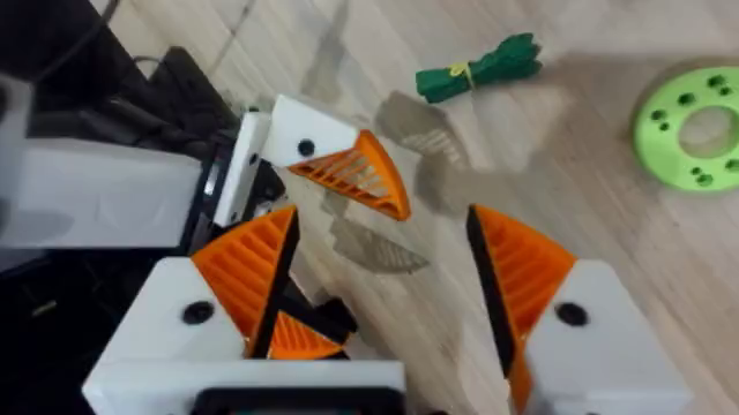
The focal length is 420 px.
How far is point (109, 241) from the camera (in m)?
0.230
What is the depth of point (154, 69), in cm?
48.3
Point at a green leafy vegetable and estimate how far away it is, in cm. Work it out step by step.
Pixel: (479, 67)
Edge pixels: (416, 85), (539, 50)
Apparent size = √((539 − 416)² + (85 − 50)²) = 128 px
True size ≈ 9.9 cm
Distance from the camera = focal length × true size ÷ apparent size = 420 × 9.9 ÷ 128 = 32.5 cm
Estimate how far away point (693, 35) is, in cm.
30.0
